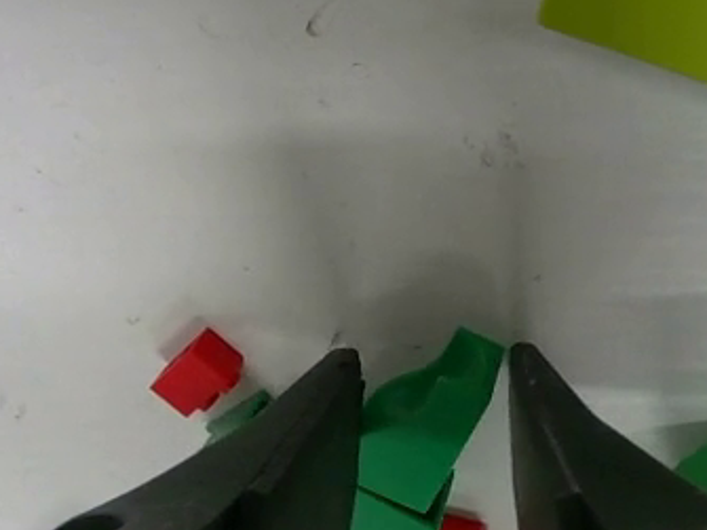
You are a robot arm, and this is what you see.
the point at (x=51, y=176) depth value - 16.0 centimeters.
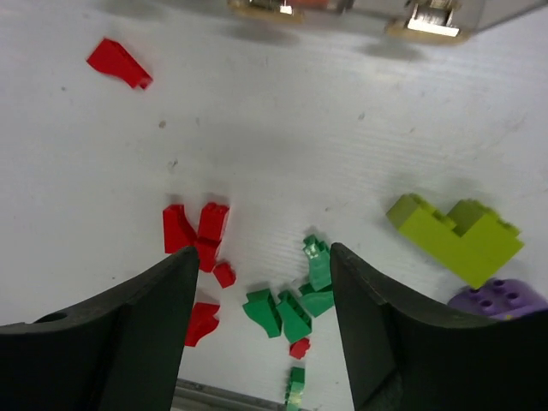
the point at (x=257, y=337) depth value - 26.6 centimeters.
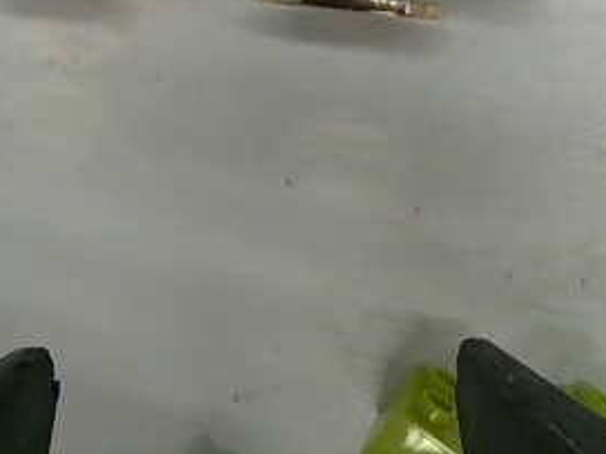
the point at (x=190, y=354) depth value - 24.6 centimeters.
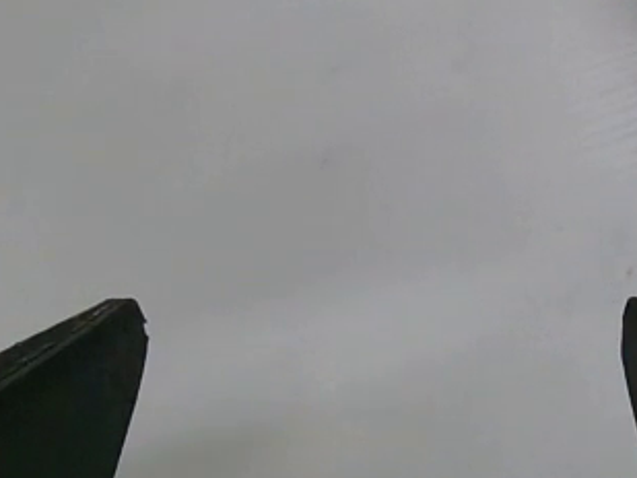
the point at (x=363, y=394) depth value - 29.9 centimeters.
